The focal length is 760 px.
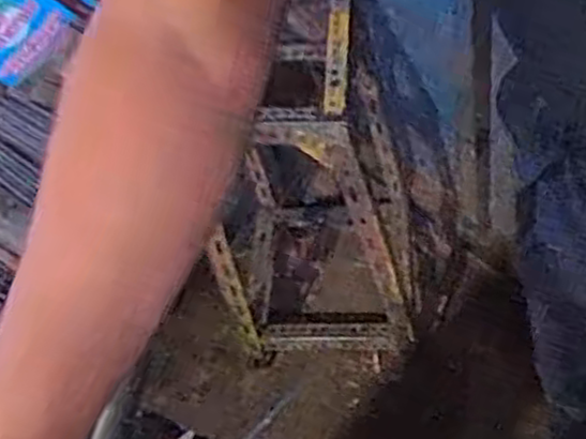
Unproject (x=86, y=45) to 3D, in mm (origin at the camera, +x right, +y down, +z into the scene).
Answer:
(-85, -73, 365)

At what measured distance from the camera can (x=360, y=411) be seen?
4.554ft

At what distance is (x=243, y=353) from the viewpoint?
1413 millimetres

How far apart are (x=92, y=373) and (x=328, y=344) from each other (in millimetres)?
1050

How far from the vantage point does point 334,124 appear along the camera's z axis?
1.06m

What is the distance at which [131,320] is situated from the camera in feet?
1.12

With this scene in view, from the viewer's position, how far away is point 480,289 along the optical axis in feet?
4.90

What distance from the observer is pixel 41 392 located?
304mm

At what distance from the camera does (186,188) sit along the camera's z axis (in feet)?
1.17

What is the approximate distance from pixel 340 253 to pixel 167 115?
1.23 metres

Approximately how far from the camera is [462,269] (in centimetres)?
148.8

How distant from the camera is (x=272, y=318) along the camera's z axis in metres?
1.48

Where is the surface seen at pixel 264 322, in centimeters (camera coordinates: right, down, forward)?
(-4.6, 20.1, 146.0)

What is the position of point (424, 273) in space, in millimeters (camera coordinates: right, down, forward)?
(262, 107, 1456)
